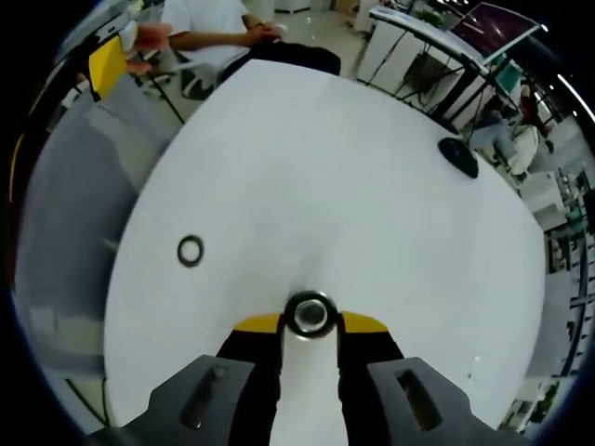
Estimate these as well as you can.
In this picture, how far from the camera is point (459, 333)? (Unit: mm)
Looks like 192 mm.
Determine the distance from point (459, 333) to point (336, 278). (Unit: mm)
It's about 222 mm.
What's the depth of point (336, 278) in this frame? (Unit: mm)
195 mm from the camera.
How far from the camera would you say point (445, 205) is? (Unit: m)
The camera is 0.243 m from point (445, 205).
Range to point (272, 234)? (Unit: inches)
Its depth is about 7.9 in.
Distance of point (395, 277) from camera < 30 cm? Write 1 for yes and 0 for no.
1
